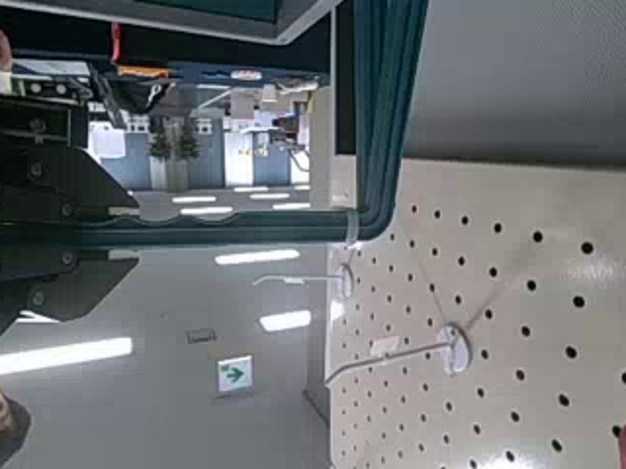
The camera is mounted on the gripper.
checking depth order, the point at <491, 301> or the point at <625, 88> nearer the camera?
point at <625, 88>
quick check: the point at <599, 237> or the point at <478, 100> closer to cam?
point at <599, 237>
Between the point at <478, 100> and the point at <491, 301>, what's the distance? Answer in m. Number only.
0.147
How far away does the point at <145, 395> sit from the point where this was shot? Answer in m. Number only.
2.930
